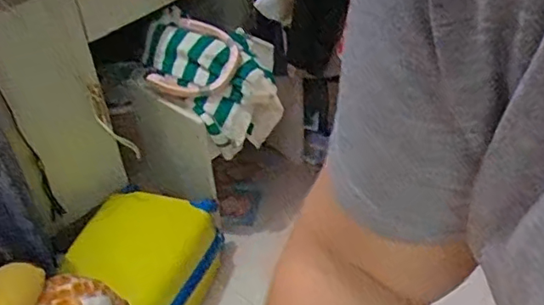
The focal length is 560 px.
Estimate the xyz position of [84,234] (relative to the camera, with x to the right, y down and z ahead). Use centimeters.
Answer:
(-45.5, 20.0, 135.3)

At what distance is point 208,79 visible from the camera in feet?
4.709

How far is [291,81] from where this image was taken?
158.9cm

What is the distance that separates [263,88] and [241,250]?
0.489m

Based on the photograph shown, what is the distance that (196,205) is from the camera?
1.478 metres

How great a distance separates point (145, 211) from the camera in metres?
1.474

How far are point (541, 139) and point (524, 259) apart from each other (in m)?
0.045

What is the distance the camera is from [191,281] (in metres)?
1.405

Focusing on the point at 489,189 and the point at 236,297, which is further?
the point at 236,297

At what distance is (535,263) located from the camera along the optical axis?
19.8 centimetres

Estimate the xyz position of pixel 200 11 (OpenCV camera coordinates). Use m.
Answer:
(-0.217, -0.427, 1.685)

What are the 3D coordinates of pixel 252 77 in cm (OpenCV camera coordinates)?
(-5.0, -19.4, 145.1)

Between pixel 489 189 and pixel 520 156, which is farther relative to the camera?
pixel 489 189

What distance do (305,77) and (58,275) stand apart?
0.904m

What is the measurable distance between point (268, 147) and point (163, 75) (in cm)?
43.8

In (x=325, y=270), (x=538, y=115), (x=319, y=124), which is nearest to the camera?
(x=538, y=115)

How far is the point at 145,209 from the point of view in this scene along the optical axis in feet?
4.835

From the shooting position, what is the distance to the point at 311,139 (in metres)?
1.895

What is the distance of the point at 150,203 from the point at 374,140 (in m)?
1.279

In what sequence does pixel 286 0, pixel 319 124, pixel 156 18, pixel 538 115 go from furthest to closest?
pixel 319 124, pixel 156 18, pixel 286 0, pixel 538 115

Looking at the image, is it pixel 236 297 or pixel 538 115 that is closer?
pixel 538 115

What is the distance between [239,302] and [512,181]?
1360mm

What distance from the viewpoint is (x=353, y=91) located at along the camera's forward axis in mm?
277
